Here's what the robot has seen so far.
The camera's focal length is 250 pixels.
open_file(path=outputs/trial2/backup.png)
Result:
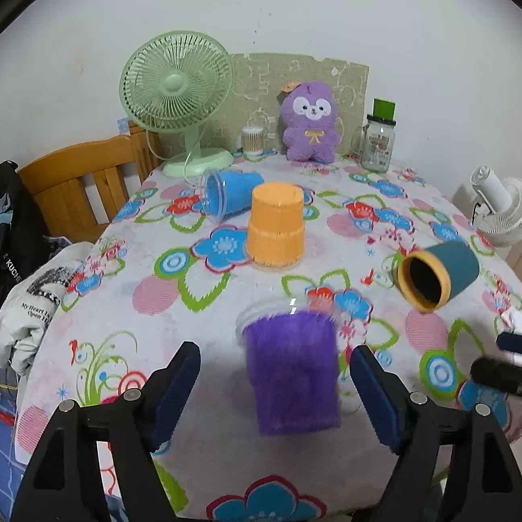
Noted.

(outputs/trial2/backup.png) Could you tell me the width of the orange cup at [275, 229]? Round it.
Something like 0.06 m.
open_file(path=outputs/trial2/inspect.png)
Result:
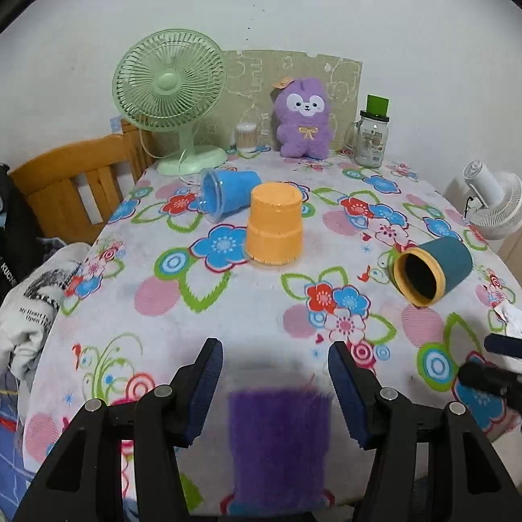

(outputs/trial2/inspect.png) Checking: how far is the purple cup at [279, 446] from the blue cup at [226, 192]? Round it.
Around 0.29 m, point to point.
